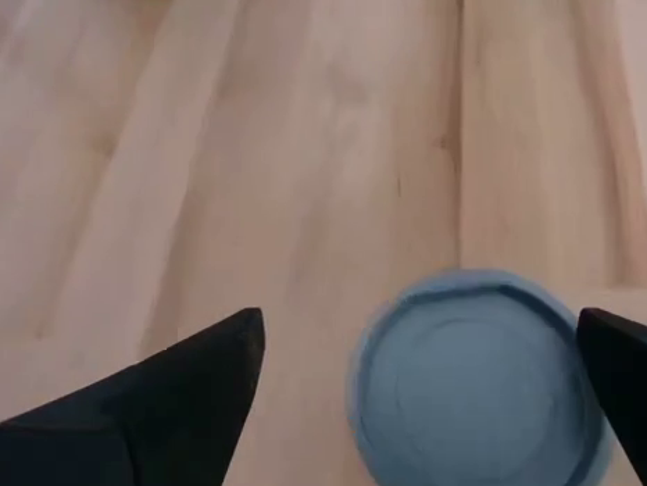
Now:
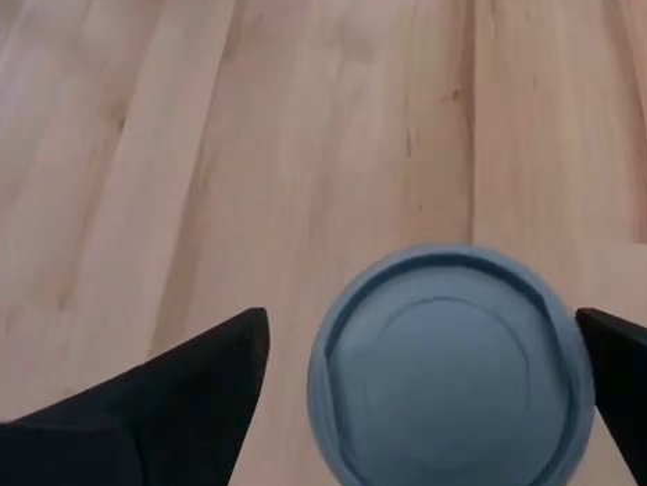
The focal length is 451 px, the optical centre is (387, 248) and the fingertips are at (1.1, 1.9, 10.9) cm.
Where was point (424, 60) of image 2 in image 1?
[413, 108]
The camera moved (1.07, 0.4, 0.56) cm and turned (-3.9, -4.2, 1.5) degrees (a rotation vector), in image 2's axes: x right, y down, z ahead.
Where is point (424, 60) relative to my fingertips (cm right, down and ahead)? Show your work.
Match in image 1: (413, 108)
Lens distortion: small
With the camera's turn undone = (413, 108) rotated by (3.9, 4.2, -1.5) degrees = (443, 71)
Parallax in x = 443 - 424 = 19 px
Pixels from centre = 443 - 387 = 56 px
Depth = (focal length * move right - pixels from centre * move ahead) / parallax = (451 * 1.07 - 56 * 0.56) / 19 = (482.57 - 31.36) / 19 = 451.21 / 19 = 23.7 cm
Right of the camera = (x - centre x) * depth / focal length = (424 - 387) * 23.7 / 451 = 1.9 cm
Down from the camera = (y - centre y) * depth / focal length = (60 - 248) * 23.7 / 451 = -9.9 cm
Offset = (right, down, depth) - fingertips = (1.9, -9.9, 23.7) - (1.1, 1.9, 10.9) = (0.8, -11.8, 12.8) cm
Is that point where the fingertips would close? no
